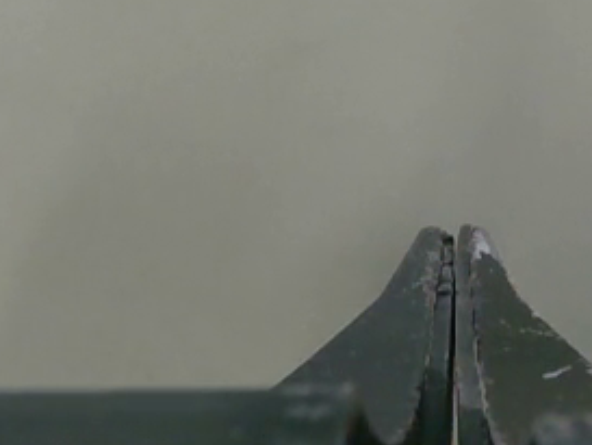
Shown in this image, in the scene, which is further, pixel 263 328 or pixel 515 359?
pixel 263 328

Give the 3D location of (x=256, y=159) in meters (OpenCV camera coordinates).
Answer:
(-0.009, -0.016, 0.212)

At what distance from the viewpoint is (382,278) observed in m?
0.195

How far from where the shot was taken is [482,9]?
21.0 centimetres

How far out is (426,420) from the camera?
2.79 inches

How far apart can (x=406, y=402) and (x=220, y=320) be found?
5.05 inches

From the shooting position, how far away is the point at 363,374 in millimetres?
86

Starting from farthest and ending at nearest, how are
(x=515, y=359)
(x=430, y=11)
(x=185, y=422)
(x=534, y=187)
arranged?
(x=430, y=11)
(x=534, y=187)
(x=515, y=359)
(x=185, y=422)

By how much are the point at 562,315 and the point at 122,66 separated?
12.9 cm

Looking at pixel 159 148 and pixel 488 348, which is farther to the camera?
pixel 159 148

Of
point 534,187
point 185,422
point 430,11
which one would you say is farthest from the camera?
point 430,11

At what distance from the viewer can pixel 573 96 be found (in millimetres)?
197

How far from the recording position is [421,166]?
0.658ft

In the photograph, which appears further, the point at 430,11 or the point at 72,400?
the point at 430,11

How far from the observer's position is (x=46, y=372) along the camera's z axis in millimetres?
207

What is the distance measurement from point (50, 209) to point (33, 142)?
20 millimetres

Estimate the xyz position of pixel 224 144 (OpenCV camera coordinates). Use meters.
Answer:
(-0.017, -0.020, 0.215)

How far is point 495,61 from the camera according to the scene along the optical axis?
205 mm

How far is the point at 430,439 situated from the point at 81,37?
19.3 centimetres

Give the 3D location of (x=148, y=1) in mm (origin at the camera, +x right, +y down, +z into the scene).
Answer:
(-39, -60, 234)

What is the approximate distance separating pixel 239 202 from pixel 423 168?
45mm

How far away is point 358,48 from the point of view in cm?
21.5

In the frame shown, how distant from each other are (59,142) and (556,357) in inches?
6.60
